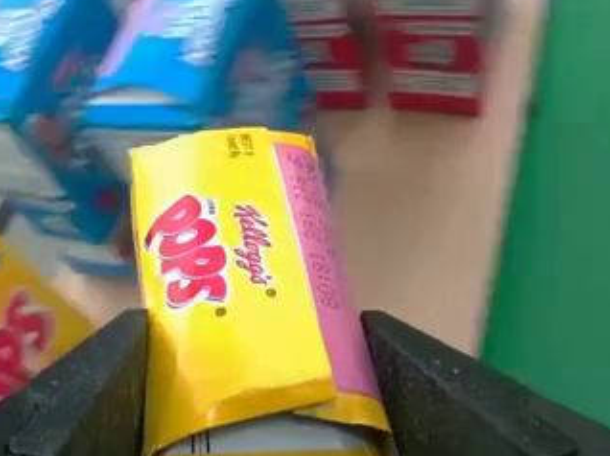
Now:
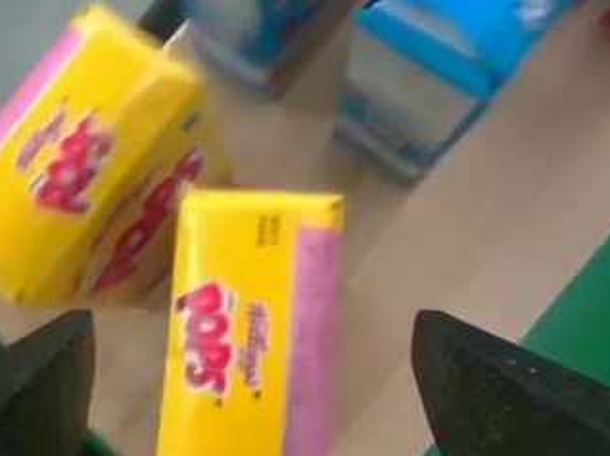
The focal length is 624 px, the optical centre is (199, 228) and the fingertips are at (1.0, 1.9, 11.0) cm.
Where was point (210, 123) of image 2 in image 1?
[26, 268]
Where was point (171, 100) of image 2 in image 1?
out of view
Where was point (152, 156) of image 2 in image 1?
out of view
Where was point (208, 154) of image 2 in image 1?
[53, 310]
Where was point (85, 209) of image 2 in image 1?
out of view
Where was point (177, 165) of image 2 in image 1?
[7, 316]
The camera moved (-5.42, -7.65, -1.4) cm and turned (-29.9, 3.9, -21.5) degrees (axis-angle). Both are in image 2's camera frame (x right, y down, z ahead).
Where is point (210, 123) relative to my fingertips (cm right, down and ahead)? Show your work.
In image 1: (26, 268)
Lens distortion: small
Corrected for the turn = (26, 268) rotated by (29.9, -3.9, 21.5) degrees = (16, -167)
Disparity in y = -167 − 123 = -290 px
Pixels from centre = -167 − 228 = -395 px
Depth = (focal length × move down − pixels from centre × move ahead) ÷ disparity = (624 × (-7.65) − (-395) × (-1.4)) ÷ (-290) = (-4773.6 − 553) ÷ (-290) = -5326.6 ÷ (-290) = 18.4 cm
Right of the camera = (x − centre x) × depth ÷ focal length = (210 − 199) × 18.4 ÷ 624 = 0.3 cm
Down from the camera = (y − centre y) × depth ÷ focal length = (123 − 228) × 18.4 ÷ 624 = -3.1 cm
Offset = (right, down, depth) − fingertips = (0.3, -3.1, 18.4) − (1.0, 1.9, 11.0) = (-0.7, -5.0, 7.4) cm
Between the fingers? no
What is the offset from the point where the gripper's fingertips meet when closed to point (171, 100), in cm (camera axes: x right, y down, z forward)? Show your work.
In image 1: out of view, so can't triangulate
Estimated depth ≈ 15.5 cm
Right of the camera = (x − centre x) × depth ÷ focal length = (171 − 199) × 15.5 ÷ 624 = -0.7 cm
Down from the camera = (y − centre y) × depth ÷ focal length = (100 − 228) × 15.5 ÷ 624 = -3.2 cm
Offset = (right, down, depth) − fingertips = (-0.7, -3.2, 15.5) − (1.0, 1.9, 11.0) = (-1.7, -5.1, 4.5) cm
Between the fingers? no
